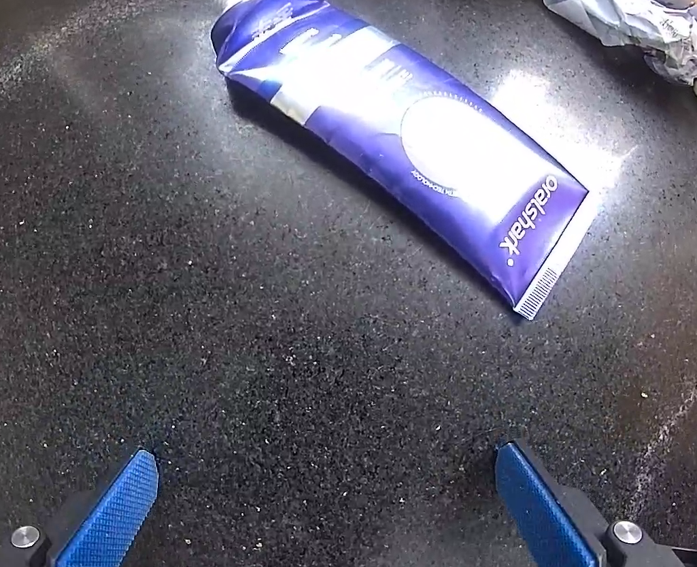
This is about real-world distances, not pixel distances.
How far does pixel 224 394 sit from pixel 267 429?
0.60 inches

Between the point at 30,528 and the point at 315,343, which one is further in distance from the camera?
the point at 315,343

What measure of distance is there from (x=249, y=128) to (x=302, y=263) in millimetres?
50

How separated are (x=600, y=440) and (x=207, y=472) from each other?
4.69 inches

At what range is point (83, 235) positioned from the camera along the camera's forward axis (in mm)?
116

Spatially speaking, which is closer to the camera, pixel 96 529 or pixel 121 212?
pixel 96 529

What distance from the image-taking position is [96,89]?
0.129m

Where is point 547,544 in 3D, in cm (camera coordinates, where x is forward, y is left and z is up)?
(7.4, -4.7, -5.8)

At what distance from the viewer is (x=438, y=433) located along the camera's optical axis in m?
0.107

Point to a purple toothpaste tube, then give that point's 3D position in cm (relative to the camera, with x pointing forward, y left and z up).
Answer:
(398, 131), at (11.9, -1.5, 4.5)

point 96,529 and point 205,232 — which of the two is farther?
point 205,232

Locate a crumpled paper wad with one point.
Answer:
(659, 26)

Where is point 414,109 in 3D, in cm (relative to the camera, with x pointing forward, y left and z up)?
(12.0, -2.1, 5.4)

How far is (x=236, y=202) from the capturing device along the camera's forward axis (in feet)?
0.395

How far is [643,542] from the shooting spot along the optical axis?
5.9 cm

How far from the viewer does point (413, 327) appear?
114mm

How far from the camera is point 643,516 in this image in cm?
10.2

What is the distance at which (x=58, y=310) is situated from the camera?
0.109 meters

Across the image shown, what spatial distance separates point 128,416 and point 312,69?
119 millimetres
